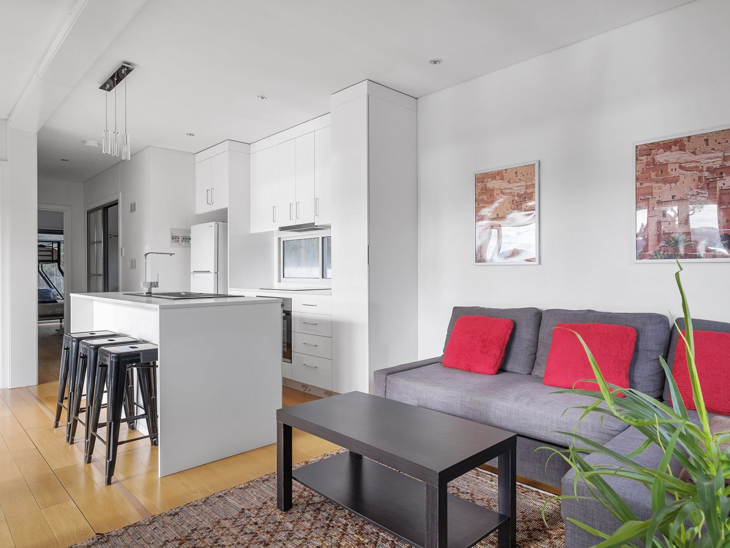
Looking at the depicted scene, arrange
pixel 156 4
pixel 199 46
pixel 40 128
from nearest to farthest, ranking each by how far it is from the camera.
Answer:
pixel 156 4, pixel 199 46, pixel 40 128

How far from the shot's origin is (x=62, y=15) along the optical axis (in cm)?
266

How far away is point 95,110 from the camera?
13.7ft

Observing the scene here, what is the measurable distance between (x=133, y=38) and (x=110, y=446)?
2.43m

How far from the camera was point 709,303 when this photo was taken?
2508 mm

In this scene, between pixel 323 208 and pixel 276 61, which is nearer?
pixel 276 61

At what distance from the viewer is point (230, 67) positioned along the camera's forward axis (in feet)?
11.0

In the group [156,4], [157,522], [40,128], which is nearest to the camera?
[157,522]

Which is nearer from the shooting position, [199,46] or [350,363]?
[199,46]

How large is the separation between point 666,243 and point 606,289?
1.36ft

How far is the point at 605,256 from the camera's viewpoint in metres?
2.89

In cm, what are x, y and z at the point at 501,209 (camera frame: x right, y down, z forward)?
(97, -46, 337)

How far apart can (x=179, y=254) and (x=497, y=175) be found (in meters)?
3.92

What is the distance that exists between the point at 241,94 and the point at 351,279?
1786 millimetres

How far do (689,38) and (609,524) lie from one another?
2539mm

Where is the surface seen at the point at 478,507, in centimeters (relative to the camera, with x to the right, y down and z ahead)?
(44, 91, 184)

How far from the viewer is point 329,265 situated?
4.73 metres

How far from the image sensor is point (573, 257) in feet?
9.96

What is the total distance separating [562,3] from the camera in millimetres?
2610

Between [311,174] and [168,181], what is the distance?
2.06m

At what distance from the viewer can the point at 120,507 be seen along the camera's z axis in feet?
6.99

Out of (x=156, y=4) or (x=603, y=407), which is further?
(x=156, y=4)

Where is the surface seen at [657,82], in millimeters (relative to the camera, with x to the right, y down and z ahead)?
(1656, -1083, 2696)
